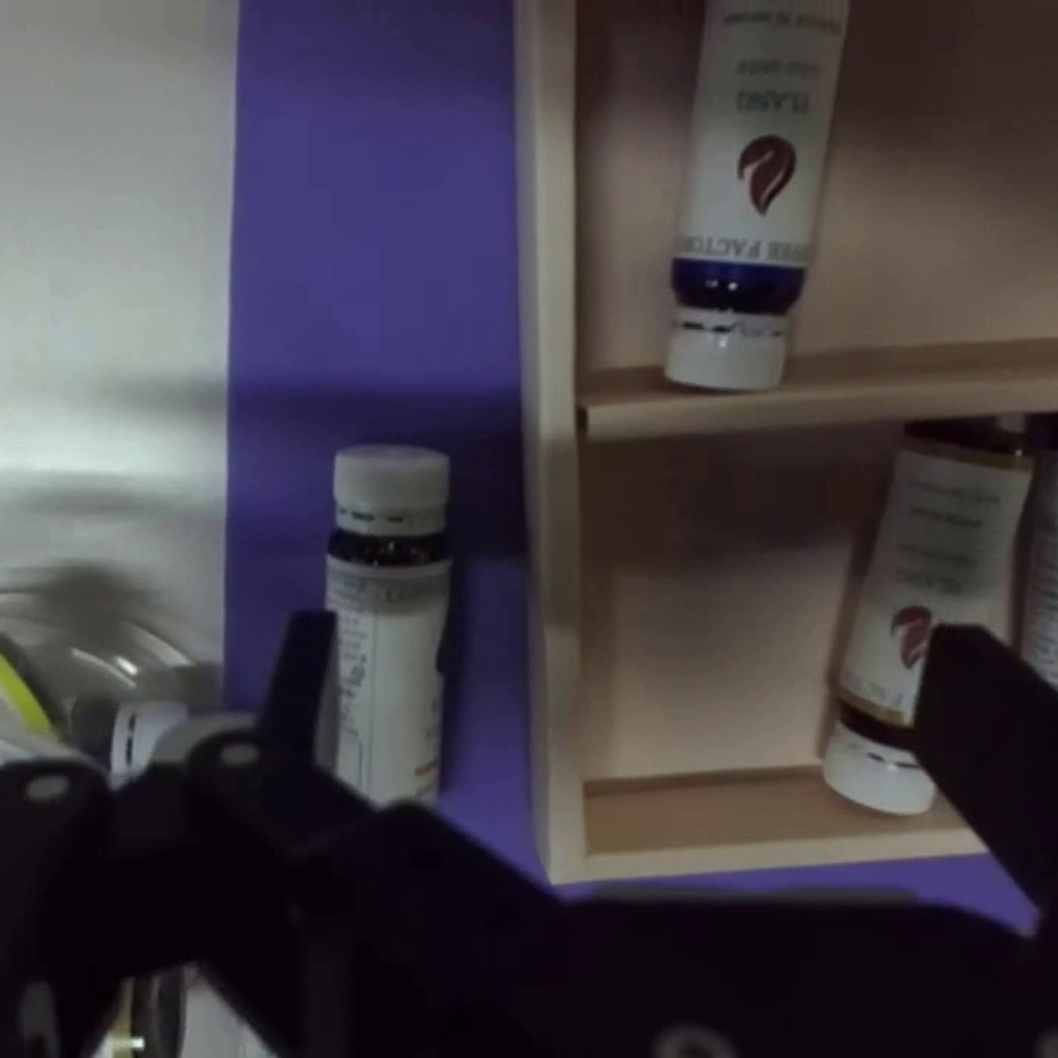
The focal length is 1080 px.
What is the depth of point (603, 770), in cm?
23.3
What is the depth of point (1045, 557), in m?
0.217
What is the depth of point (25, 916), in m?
0.089
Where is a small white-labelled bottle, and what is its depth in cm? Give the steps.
Pixel: (938, 575)
Edge pixels: (877, 808), (983, 421)
Size in pixels = sqrt((983 - 877)^2 + (808 - 421)^2) = 401 px
True size: about 8.0 cm
Distance from the camera = focal length * true size / size in pixels = 1080 * 8.0 / 401 = 21.5 cm
